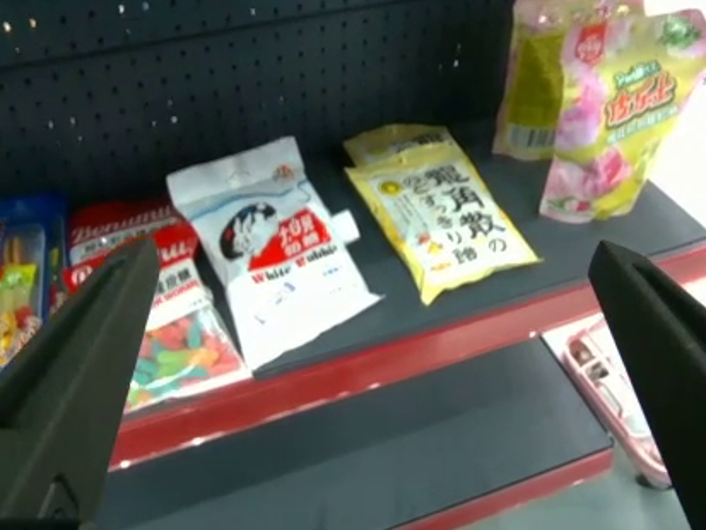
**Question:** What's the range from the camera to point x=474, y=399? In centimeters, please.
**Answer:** Point x=474, y=399 lies at roughly 89.3 cm from the camera.

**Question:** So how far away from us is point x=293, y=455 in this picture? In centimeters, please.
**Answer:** The estimated depth of point x=293, y=455 from the camera is 82.0 cm.

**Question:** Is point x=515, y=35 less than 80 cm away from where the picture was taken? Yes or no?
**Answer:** yes

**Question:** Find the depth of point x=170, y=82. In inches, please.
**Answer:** Measured from the camera, point x=170, y=82 is 22.3 in away.

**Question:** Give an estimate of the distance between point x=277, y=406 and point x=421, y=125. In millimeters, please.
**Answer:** As the crow flies, point x=277, y=406 to point x=421, y=125 is 400 mm.

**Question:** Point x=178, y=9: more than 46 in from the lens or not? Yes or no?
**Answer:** no

